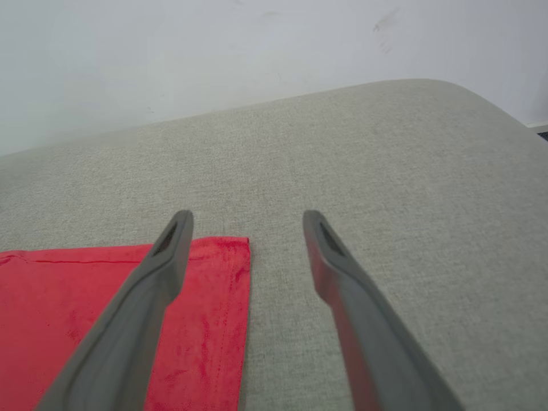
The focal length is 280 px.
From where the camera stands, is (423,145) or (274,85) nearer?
(423,145)

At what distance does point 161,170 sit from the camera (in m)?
0.287

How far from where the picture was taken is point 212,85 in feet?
1.798

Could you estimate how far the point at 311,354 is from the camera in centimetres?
15.9

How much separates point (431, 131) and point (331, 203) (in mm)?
145

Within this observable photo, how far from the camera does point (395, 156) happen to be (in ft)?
0.872

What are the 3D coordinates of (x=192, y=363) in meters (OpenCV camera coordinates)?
(-0.047, 0.091, 0.156)

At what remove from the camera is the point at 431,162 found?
0.257 metres

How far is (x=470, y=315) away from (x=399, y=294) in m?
0.038

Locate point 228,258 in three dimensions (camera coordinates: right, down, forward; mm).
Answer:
(-32, 37, 195)

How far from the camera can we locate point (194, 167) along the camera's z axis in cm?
28.5

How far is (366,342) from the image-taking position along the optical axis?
0.064 metres

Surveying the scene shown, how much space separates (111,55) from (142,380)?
1.941 feet

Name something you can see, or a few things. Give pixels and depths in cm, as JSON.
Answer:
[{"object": "hem", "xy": [237, 285], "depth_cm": 18.4}, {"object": "plain white wall", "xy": [109, 69], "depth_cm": 49.5}]

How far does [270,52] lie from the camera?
52.3 cm

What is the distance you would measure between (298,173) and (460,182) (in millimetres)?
131

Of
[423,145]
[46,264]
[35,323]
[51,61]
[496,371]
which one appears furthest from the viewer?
[51,61]

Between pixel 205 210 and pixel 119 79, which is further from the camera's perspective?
pixel 119 79
